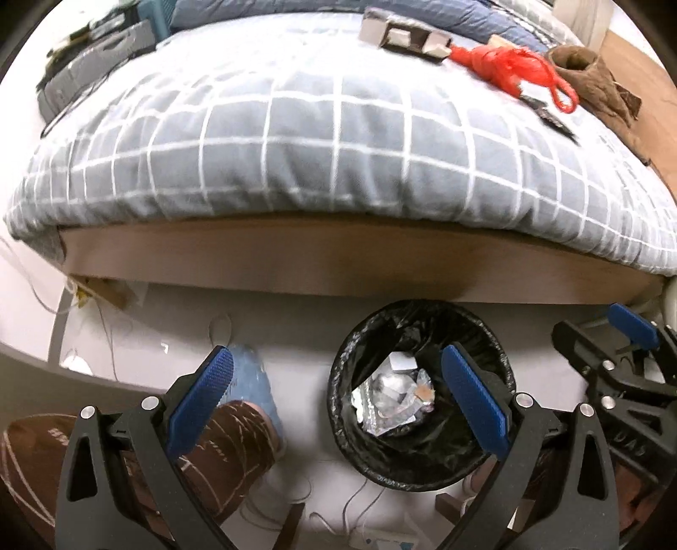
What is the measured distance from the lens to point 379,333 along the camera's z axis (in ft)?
1.184

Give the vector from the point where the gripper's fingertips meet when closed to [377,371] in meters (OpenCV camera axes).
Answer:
(0.084, 0.152, 0.367)

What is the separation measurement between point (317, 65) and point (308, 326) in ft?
1.731

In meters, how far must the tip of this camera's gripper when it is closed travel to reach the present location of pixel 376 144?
0.126

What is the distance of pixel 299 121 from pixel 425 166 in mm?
88

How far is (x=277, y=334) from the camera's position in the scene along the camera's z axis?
58.9 centimetres

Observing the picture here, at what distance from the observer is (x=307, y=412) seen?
1.700 ft

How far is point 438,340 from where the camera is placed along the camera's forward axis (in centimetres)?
41.8

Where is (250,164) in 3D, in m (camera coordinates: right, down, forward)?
(-0.058, -0.077, 0.159)

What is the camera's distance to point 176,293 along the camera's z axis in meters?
0.625

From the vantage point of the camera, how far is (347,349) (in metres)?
0.335

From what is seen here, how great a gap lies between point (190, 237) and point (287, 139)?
0.517 feet

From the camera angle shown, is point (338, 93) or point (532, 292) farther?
point (532, 292)

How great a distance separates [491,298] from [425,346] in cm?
15.4

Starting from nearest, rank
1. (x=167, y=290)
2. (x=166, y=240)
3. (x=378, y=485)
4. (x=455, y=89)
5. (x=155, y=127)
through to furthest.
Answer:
(x=155, y=127) → (x=455, y=89) → (x=166, y=240) → (x=378, y=485) → (x=167, y=290)

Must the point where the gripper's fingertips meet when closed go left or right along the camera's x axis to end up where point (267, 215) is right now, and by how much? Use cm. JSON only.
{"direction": "left", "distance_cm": 6.0}

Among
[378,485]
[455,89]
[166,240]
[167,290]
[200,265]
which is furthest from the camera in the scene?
[167,290]

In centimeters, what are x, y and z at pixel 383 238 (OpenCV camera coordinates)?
(4.3, -3.7, 23.6)

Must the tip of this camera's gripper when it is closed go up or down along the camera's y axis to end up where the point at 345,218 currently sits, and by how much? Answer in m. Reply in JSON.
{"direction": "up", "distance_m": 0.085}

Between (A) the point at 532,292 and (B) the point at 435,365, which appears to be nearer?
(A) the point at 532,292

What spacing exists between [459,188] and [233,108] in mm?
170

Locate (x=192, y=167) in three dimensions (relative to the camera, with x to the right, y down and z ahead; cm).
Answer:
(-10.5, -8.1, 15.7)

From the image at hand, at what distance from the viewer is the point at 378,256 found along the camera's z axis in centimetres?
26.7

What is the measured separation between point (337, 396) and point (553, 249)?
1.047 ft

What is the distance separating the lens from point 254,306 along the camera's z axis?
61.5 centimetres

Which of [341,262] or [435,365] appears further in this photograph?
[435,365]

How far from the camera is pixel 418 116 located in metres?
0.148
